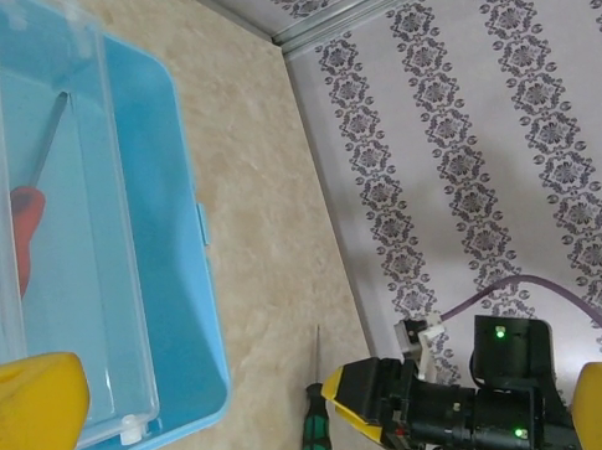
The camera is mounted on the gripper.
Which one is more distant from the lens: the point at (211,40) or the point at (102,51)?
The point at (211,40).

Please tell me the depth of the point at (584,165) as seen from the camera.
643 mm.

what is the distance from camera to the point at (476,120) minus the distance to the point at (220,163)
168 mm.

